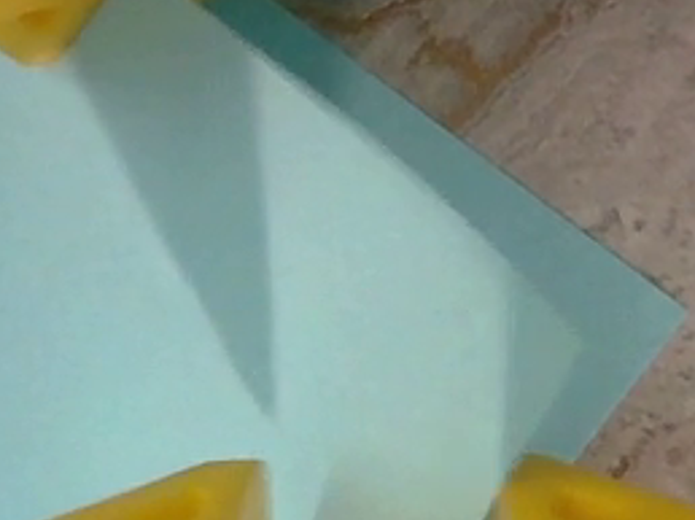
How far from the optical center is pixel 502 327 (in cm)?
10.7

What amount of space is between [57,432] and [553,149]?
6.7 cm

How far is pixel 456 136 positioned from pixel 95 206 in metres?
0.04

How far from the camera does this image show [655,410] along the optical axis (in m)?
0.11

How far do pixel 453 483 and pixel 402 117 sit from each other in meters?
0.04

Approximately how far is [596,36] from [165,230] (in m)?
0.05

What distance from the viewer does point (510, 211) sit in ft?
0.39

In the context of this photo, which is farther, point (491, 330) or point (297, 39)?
point (297, 39)

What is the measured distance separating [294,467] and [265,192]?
3.0 cm

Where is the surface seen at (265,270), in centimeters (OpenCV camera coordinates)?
(-0.9, 0.1, 11.5)

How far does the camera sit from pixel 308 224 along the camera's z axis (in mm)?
112

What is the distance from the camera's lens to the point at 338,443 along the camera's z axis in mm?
115

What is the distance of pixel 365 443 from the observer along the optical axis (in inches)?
4.48

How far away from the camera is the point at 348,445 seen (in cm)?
11.5

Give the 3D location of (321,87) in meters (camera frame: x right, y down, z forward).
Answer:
(-0.003, -0.021, 0.128)

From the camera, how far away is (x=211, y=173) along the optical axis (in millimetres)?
116

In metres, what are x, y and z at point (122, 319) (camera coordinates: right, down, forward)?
(-0.026, 0.007, 0.123)

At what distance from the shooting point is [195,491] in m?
0.09
